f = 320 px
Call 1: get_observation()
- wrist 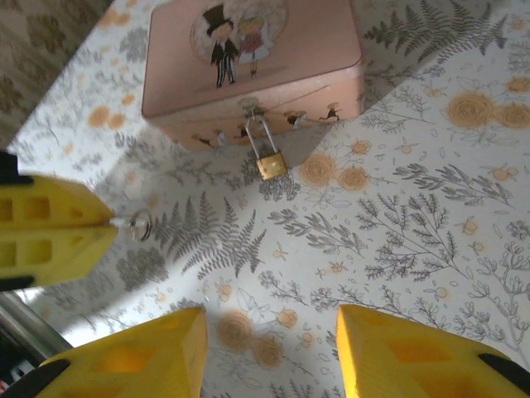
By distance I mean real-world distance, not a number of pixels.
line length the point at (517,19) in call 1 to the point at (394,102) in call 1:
0.165 m
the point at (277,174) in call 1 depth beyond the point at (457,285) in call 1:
0.077 m
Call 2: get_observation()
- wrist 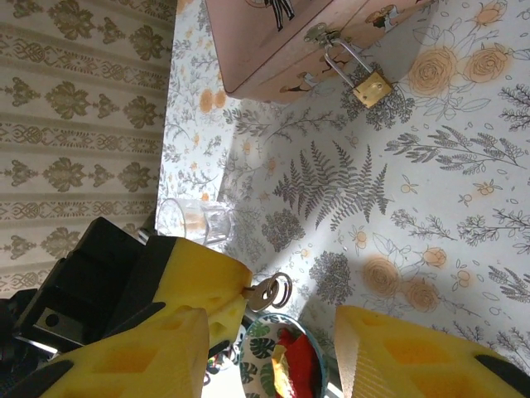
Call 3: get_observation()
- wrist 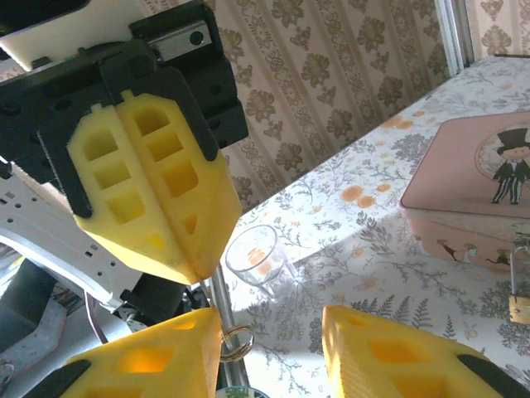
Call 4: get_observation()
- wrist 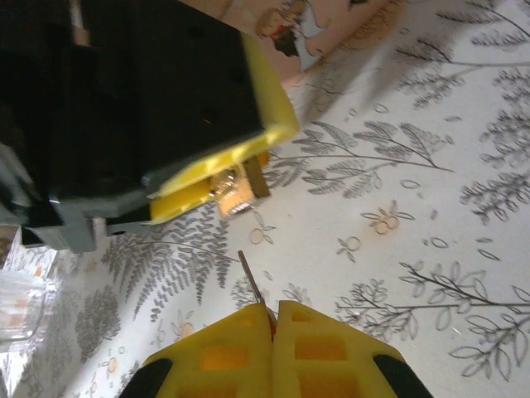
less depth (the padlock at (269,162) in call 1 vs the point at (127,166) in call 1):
the padlock at (269,162) in call 1
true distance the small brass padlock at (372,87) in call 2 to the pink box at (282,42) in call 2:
0.093 m
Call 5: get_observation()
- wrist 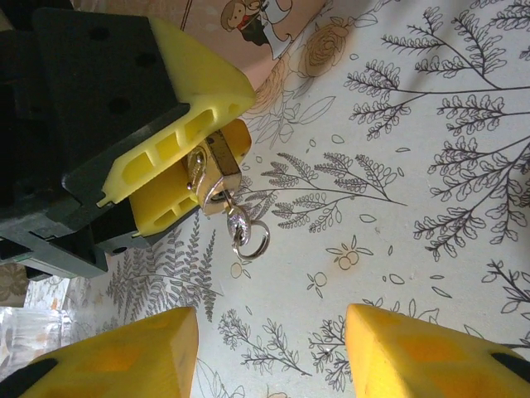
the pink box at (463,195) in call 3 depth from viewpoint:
0.338 m
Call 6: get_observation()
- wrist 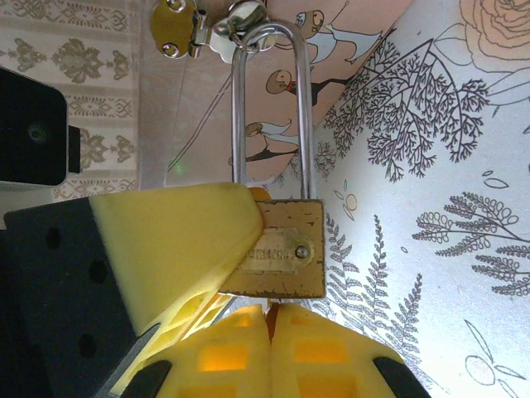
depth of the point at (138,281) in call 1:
0.384 m
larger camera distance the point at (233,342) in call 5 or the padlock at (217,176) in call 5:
the point at (233,342) in call 5
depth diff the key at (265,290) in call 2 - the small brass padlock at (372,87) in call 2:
-0.165 m
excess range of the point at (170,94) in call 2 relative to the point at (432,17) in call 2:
0.354 m
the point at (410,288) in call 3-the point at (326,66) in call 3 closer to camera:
the point at (410,288) in call 3
